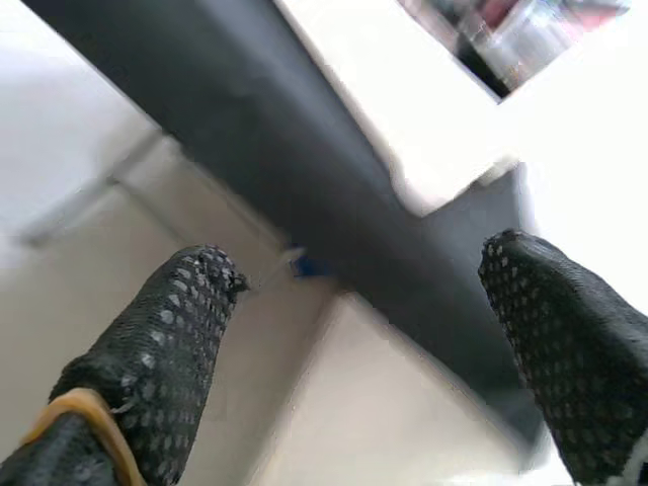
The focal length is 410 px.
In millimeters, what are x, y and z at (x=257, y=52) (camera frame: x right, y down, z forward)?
(-57, -166, 363)

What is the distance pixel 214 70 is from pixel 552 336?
0.36m

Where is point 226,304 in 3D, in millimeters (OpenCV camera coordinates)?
(-21, 14, 90)

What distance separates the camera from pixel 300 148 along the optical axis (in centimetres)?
38.0

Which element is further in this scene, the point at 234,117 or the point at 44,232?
the point at 44,232

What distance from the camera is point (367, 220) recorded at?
40.0 centimetres

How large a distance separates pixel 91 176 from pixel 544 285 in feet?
3.20

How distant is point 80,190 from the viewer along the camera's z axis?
88.5 centimetres

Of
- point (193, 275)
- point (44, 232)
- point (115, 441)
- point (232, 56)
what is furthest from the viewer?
point (44, 232)

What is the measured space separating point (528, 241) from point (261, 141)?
32.7 cm

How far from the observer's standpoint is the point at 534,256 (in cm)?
7.9

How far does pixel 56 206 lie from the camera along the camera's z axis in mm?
859

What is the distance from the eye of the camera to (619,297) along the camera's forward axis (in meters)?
0.07

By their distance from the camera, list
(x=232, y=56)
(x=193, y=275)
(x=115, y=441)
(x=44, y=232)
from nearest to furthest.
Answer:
(x=115, y=441) → (x=193, y=275) → (x=232, y=56) → (x=44, y=232)

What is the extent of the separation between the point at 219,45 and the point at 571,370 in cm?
36.8

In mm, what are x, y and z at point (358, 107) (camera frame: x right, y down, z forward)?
(38, -134, 417)

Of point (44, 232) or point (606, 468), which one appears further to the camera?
point (44, 232)

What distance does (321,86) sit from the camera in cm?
41.3

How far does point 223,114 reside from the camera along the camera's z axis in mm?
376

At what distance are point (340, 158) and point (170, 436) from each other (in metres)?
0.34

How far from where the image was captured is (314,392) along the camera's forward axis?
950 millimetres
